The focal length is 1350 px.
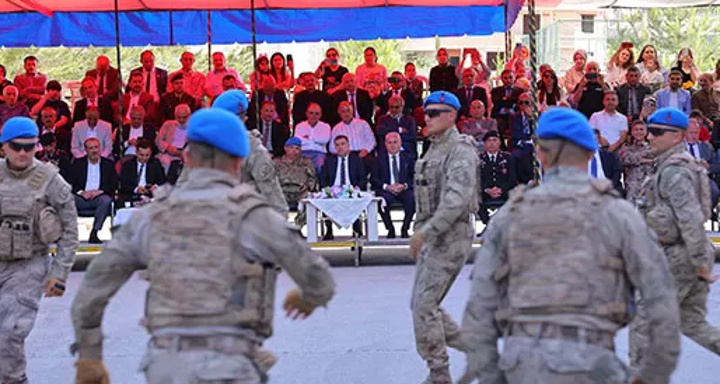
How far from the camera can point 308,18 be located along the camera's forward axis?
21.8 m

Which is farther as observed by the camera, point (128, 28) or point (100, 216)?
point (128, 28)

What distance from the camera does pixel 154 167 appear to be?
57.1 ft

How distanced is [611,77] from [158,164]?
6744 millimetres

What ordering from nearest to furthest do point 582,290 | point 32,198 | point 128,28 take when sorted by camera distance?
point 582,290, point 32,198, point 128,28

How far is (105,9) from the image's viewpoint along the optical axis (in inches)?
803

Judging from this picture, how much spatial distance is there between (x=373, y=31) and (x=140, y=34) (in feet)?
13.0

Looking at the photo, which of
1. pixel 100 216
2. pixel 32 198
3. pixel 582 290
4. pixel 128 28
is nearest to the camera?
pixel 582 290

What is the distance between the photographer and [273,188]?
31.8 ft

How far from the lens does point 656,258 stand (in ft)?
16.4

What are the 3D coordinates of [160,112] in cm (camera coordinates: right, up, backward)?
(-279, 111, -1883)

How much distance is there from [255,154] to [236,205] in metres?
4.80

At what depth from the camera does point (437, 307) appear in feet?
29.3

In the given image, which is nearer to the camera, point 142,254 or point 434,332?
point 142,254

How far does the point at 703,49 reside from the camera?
186 feet

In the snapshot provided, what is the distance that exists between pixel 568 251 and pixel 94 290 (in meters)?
1.80

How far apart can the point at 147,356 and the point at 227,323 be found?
0.34m

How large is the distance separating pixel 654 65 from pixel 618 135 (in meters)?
1.88

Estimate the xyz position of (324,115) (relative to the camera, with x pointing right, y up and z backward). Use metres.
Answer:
(-0.50, 1.08, -18.95)

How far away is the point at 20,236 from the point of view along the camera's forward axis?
8.49m

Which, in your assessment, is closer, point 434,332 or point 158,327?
point 158,327

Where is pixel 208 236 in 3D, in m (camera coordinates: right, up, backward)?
(-0.56, -0.16, -4.93)

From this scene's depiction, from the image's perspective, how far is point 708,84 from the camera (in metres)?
19.0
